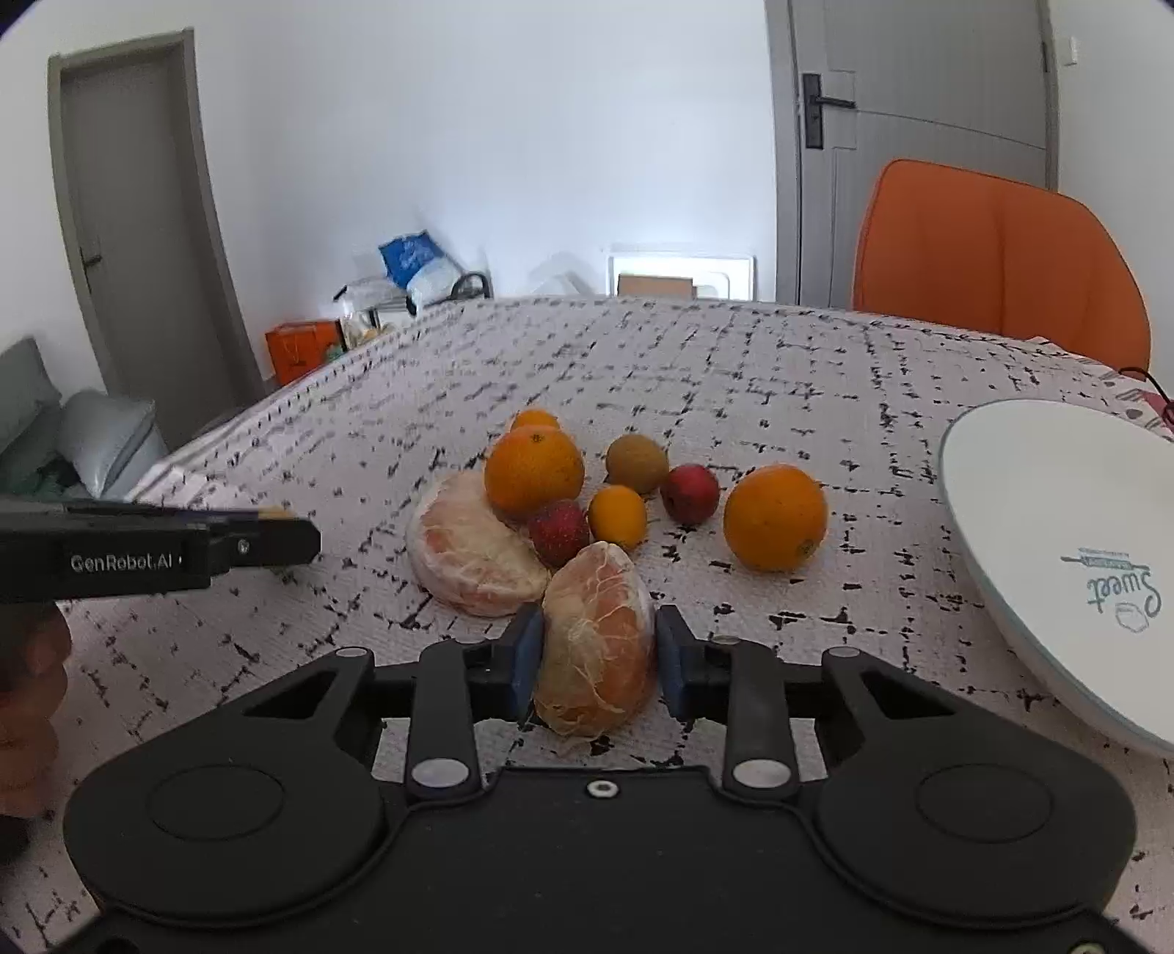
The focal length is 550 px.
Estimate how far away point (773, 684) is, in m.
0.079
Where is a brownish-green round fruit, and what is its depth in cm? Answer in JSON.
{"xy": [637, 461], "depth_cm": 23.1}
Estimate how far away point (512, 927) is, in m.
0.035
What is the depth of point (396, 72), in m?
1.486
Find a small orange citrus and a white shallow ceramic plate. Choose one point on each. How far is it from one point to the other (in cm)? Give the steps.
Small orange citrus: at (776, 511), depth ~ 17.8 cm
White shallow ceramic plate: at (1057, 494), depth ~ 18.9 cm
Difference in the image plane ~ 15.2 cm
Depth difference = 18.9 - 17.8 = 1.1 cm
Straight-line distance = sqrt(difference in the image plane**2 + depth difference**2) = sqrt(15.2**2 + 1.1**2) = 15.2 cm
